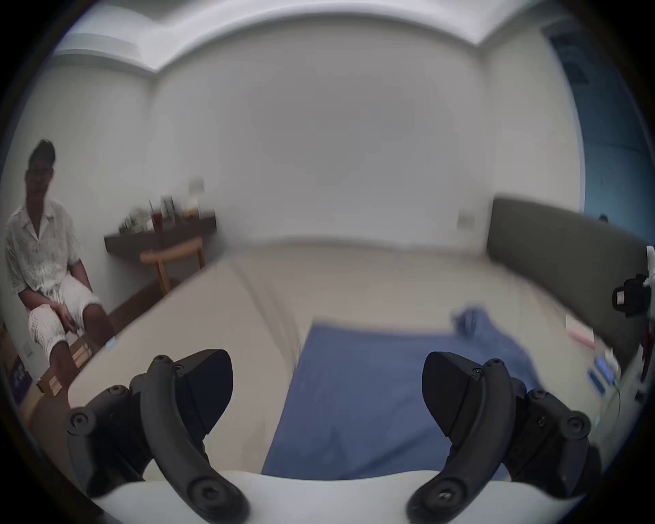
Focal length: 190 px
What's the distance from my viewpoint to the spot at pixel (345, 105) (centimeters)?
107.2 cm

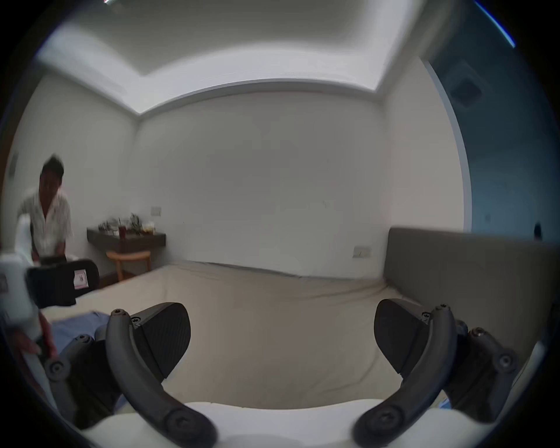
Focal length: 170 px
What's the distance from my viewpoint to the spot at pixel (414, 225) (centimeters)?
101.5 cm

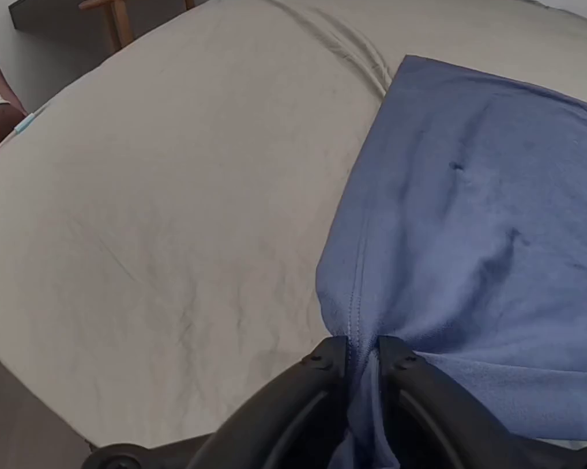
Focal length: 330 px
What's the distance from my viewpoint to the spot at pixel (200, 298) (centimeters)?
23.4 cm

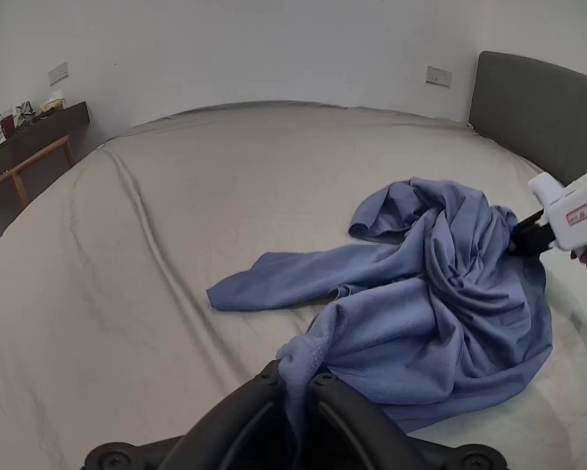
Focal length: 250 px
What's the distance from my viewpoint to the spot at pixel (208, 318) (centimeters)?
23.6 cm

